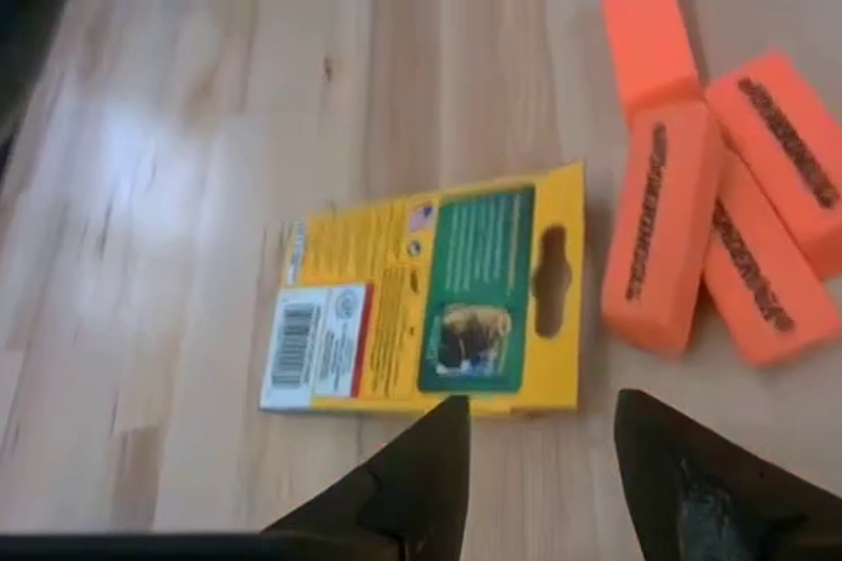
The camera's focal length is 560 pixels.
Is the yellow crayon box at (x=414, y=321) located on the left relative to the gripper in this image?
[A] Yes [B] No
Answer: A
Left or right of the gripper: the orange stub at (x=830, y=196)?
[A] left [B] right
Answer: B
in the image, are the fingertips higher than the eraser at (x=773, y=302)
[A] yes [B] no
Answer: B
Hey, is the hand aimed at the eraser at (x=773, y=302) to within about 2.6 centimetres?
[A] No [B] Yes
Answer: A
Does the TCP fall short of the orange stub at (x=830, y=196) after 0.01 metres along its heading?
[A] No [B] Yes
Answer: B
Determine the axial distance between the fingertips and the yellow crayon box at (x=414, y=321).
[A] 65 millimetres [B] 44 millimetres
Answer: A
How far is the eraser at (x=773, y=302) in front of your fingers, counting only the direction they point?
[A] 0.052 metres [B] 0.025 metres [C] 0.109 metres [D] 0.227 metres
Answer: B
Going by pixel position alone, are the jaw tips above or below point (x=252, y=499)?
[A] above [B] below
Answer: A
